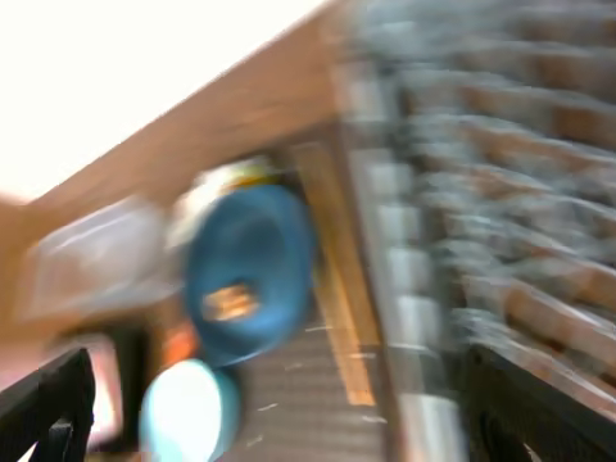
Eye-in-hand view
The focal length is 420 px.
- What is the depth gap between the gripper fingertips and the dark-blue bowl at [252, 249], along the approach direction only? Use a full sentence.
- The fingertips would draw level with the dark-blue bowl at [252, 249] after a forward move of 38.9 cm.
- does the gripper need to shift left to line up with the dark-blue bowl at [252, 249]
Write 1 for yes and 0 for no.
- 1
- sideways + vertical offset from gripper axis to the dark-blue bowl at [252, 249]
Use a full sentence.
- The alignment correction needed for the dark-blue bowl at [252, 249] in gripper coordinates is 3.9 cm to the left and 16.7 cm down.
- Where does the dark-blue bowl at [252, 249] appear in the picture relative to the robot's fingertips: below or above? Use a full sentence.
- In the picture, the dark-blue bowl at [252, 249] is above the robot's fingertips.
